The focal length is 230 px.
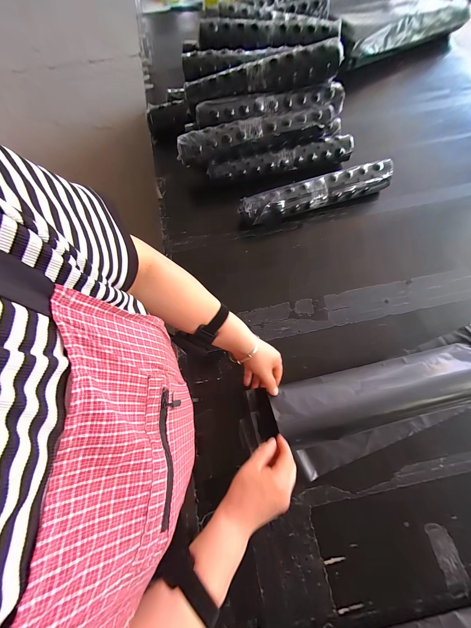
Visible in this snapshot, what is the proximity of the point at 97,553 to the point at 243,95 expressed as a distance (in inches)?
34.83

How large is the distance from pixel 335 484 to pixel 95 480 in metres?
0.462

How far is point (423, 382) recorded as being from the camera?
0.454m

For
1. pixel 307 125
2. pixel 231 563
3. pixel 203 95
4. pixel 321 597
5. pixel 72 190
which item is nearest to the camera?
pixel 72 190

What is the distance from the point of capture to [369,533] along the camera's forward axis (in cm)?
43.4

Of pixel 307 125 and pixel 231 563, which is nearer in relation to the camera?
pixel 231 563

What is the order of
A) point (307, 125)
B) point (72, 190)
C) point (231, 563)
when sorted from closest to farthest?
point (72, 190) < point (231, 563) < point (307, 125)

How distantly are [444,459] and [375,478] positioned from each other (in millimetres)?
146

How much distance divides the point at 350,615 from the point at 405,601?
0.099 meters

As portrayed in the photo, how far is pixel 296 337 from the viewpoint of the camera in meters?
0.549

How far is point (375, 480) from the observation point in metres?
0.456

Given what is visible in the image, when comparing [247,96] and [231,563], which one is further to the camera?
[247,96]

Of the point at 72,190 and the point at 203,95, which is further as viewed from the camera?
the point at 203,95

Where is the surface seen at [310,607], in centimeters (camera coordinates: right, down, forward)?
(13.2, 51.6, 40.6)

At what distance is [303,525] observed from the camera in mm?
438

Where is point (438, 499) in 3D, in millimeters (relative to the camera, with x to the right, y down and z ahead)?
(394, 360, 447)

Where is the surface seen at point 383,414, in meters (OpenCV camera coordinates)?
(0.281, 0.191, 0.438)

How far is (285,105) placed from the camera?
60.1cm

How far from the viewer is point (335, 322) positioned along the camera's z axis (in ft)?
1.824

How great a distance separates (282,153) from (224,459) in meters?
0.765

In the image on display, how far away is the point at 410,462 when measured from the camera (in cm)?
46.6

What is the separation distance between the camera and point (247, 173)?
66.1 centimetres

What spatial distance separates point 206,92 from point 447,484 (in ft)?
3.564
